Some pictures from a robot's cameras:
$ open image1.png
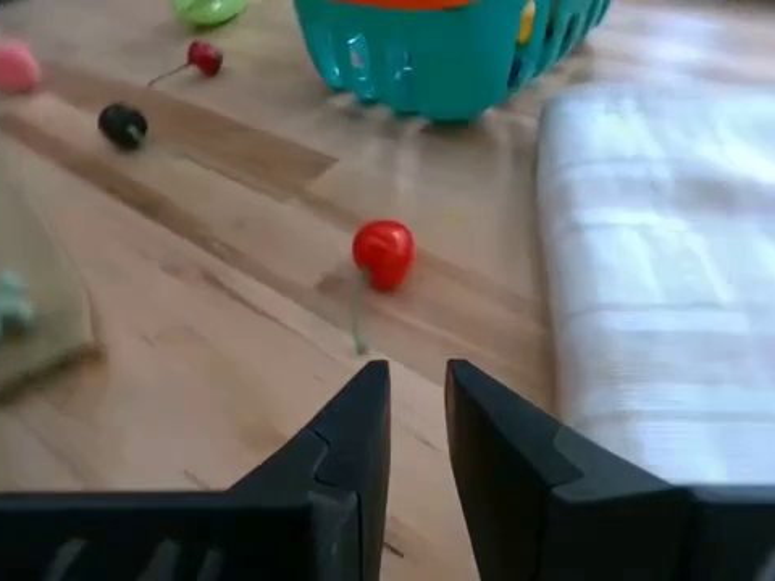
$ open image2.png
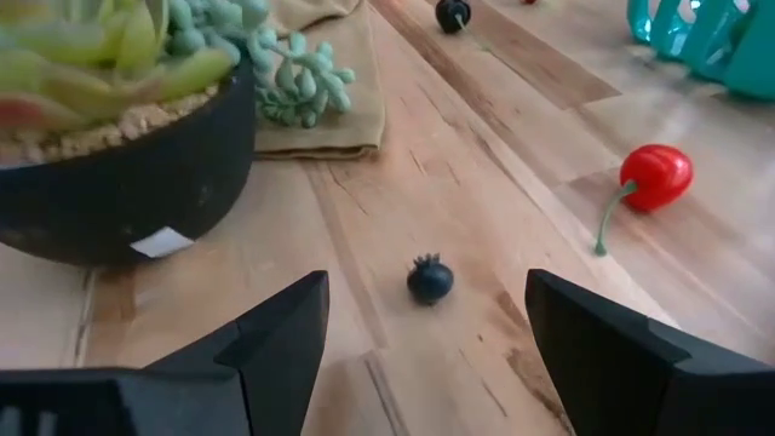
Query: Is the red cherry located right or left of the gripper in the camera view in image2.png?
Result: right
